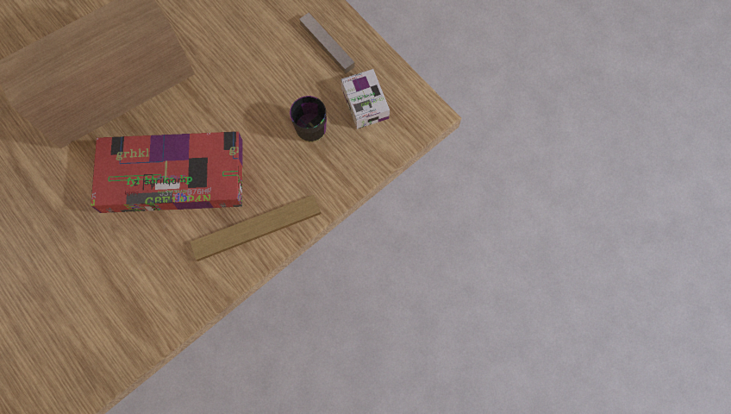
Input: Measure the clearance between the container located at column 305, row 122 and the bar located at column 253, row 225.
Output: 6.9cm
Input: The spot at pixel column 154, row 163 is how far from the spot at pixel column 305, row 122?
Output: 18.2cm
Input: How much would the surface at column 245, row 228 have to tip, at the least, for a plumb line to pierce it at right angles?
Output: 0 deg
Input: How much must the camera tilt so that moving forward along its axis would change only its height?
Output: 18 deg
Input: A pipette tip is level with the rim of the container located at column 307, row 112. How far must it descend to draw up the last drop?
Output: 3.9cm
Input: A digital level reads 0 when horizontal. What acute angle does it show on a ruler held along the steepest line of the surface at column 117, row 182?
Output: 0 deg
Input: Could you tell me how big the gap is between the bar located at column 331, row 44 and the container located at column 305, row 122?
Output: 6.5cm
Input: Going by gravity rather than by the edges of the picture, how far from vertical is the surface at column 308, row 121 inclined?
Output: 90 deg
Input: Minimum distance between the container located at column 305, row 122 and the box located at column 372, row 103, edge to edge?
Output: 3.2cm
